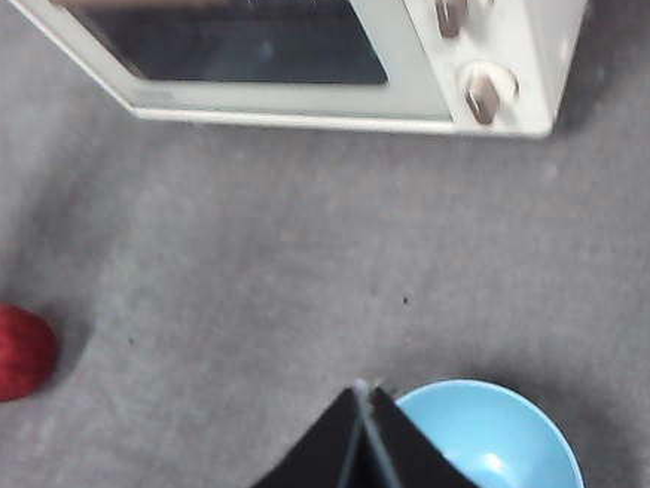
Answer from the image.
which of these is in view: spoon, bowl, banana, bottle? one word bowl
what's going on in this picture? a dark gripper points down at a grey surface with a light blue bowl, a red rounded object at the left edge, and a white toy-like oven with knobs at the top.
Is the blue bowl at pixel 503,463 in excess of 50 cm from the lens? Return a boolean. False
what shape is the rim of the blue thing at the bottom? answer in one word round
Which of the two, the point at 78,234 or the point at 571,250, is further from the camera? point at 78,234
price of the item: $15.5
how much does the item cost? it costs $15.5
